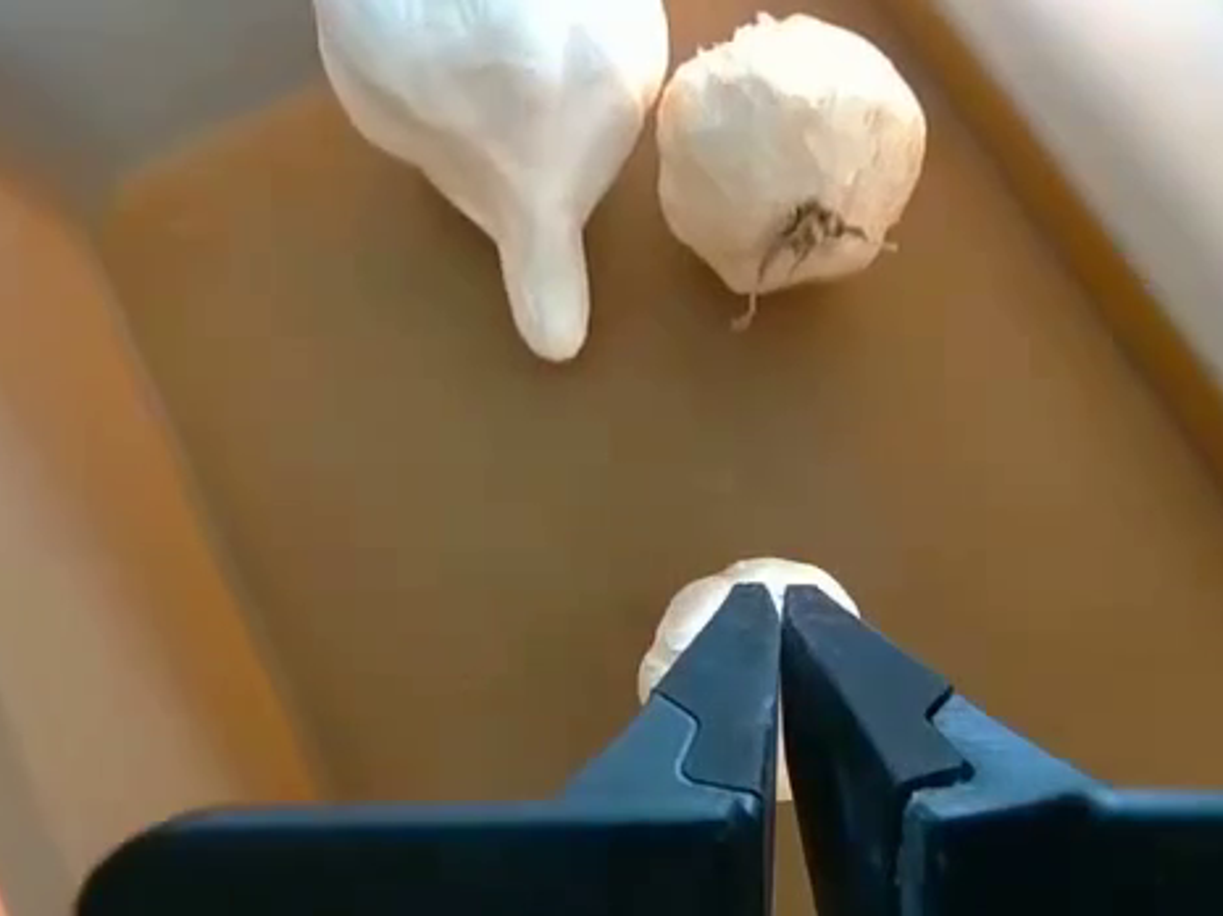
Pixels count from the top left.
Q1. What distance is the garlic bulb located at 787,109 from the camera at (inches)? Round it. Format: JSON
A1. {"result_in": 5}

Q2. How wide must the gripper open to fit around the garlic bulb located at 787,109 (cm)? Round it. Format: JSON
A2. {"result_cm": 4}

